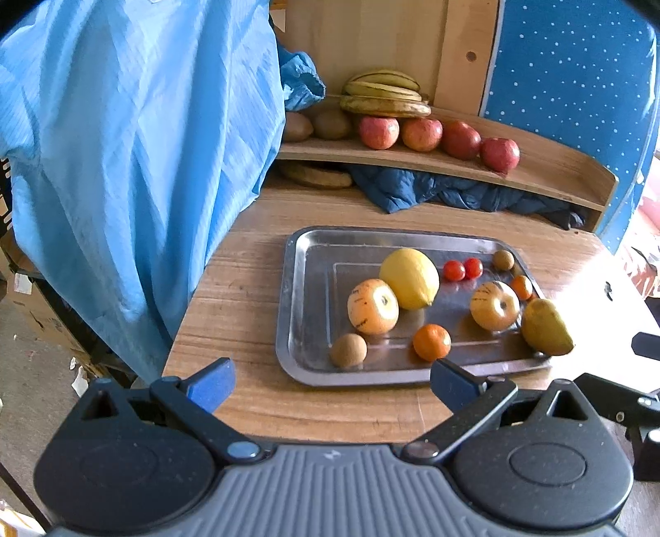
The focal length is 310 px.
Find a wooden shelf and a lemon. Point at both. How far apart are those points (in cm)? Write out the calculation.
Wooden shelf: pixel (548, 177), depth ≈ 46.8 cm
Lemon: pixel (409, 278), depth ≈ 27.6 cm
Offset across the image ≈ 41.4 cm
Depth offset = 46.8 - 27.6 = 19.2 cm
Total distance = √(offset across the image² + depth offset²) = √(41.4² + 19.2²) = 45.6 cm
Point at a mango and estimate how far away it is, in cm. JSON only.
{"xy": [545, 327], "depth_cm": 24.5}
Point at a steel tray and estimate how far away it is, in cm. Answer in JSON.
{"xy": [303, 289], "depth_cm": 31.6}
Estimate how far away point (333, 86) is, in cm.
44.6
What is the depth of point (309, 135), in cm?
44.8
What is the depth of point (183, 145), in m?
0.281
